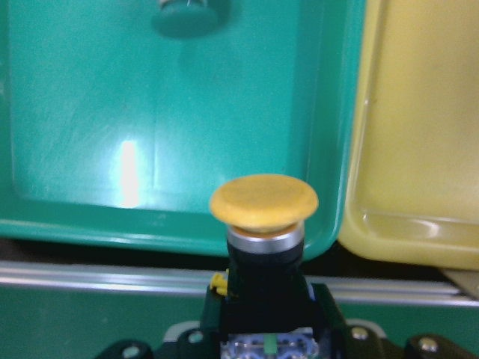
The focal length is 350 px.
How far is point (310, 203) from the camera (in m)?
0.134
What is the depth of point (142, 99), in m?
0.261
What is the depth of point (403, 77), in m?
0.261
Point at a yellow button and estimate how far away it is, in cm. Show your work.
Position in the image: (258, 203)
Opposite edges: (210, 203), (318, 203)
Apparent size = 318 - 210 = 108 px
Physical size ≈ 4.3 cm
Depth = focal length * physical size / apparent size = 350 * 4.3 / 108 = 13.9 cm
